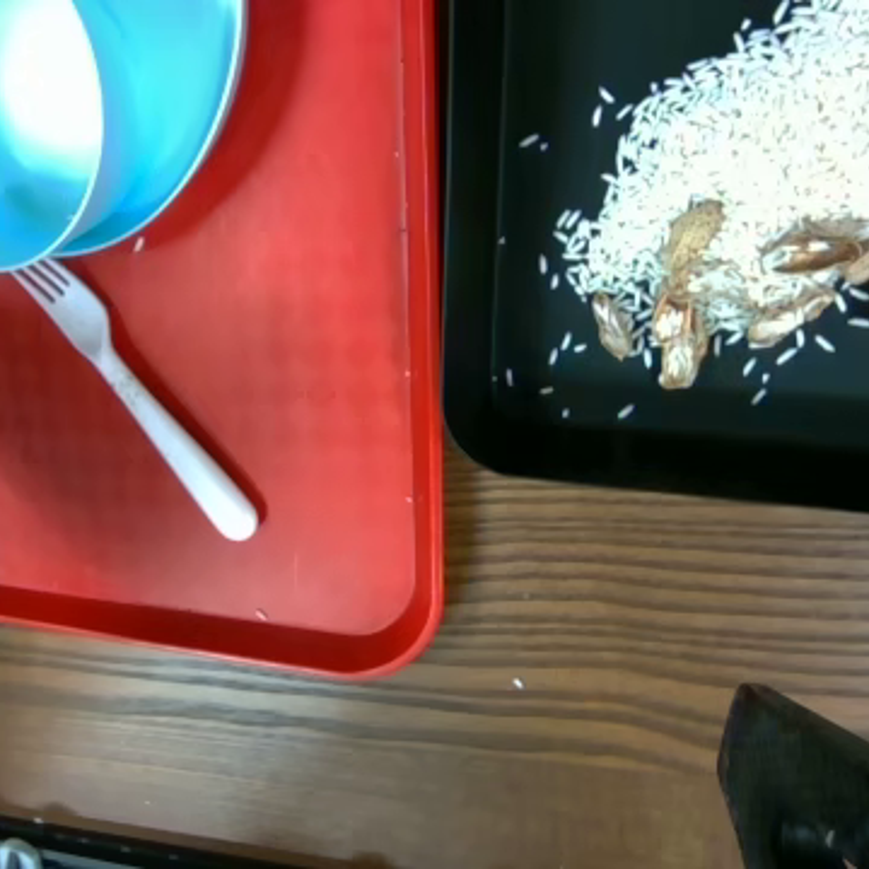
### Are my fingertips within 0.4 meters of the white plastic fork?
Options: Yes | No
Yes

### Depth to the blue bowl seen at (32, 107), please.
Options: 0.12 meters | 0.33 meters | 0.20 meters | 0.07 meters
0.33 meters

### Lateral offset, tool tip to the blue bowl seen at (32, 107)?
Options: 0.13 meters to the left | 0.13 meters to the right
0.13 meters to the left

